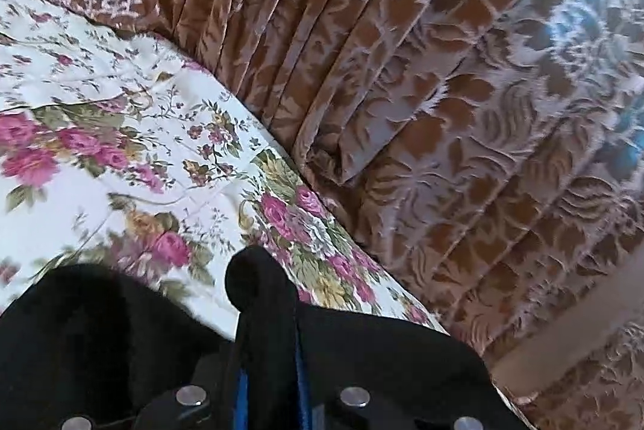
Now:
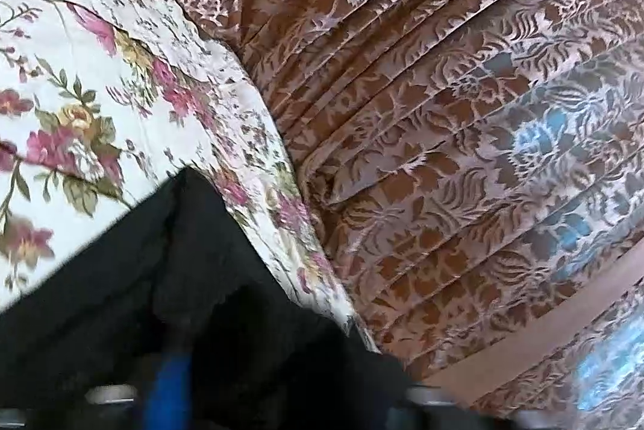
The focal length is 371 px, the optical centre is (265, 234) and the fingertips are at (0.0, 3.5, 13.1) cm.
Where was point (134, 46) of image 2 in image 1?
out of view
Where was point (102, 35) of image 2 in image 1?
out of view
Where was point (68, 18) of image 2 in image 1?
out of view
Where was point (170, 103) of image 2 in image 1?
[13, 177]
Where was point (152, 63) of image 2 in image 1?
out of view
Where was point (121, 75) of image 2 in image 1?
out of view
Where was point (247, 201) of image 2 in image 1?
[191, 252]
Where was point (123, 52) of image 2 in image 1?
out of view
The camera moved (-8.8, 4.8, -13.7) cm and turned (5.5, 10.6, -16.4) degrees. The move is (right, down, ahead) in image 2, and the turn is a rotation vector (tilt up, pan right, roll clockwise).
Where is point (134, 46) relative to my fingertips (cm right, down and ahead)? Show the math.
Same point in image 1: out of view, so can't triangulate
Depth ≈ 25.6 cm
Right of the camera ≈ -10.6 cm
Down from the camera ≈ -15.1 cm
Offset = (right, down, depth) − fingertips = (-10.6, -15.1, 25.6) − (0.0, 3.5, 13.1) = (-10.6, -18.6, 12.5) cm
If I closed now, would that point be between the fingertips? no
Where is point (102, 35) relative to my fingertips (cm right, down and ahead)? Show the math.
Same point in image 1: out of view, so can't triangulate
Depth ≈ 20.4 cm
Right of the camera ≈ -10.9 cm
Down from the camera ≈ -13.3 cm
Offset = (right, down, depth) − fingertips = (-10.9, -13.3, 20.4) − (0.0, 3.5, 13.1) = (-10.9, -16.8, 7.3) cm
If I closed now, would that point be between the fingertips? no
